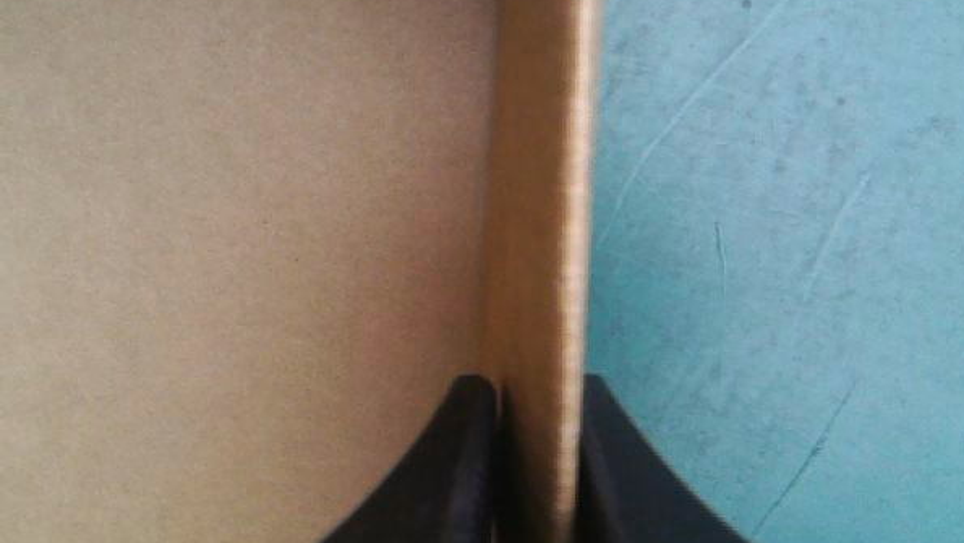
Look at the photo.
What distance along the pointing axis separates the jaws from the box at (297,98)?
8.3 cm
In this wrist-cam shot, is the box at (297,98) on the left or the right side of the fingers?
left
Compute the up-down displacement of the box at (297,98) from the gripper's pointing axis in the tool frame.
up: 3.4 cm
